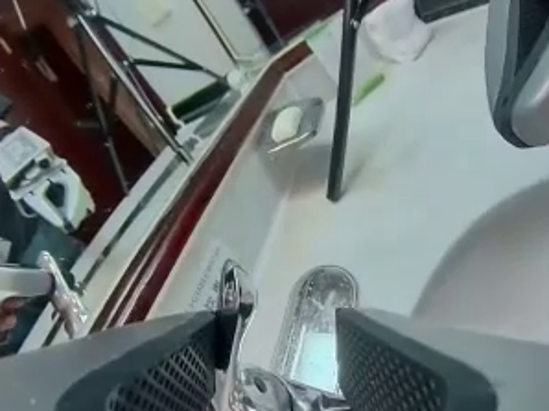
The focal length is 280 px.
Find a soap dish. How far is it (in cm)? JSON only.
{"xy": [310, 105], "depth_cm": 35.1}
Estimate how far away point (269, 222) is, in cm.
34.2
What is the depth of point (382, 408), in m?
0.07
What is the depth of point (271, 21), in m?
0.69
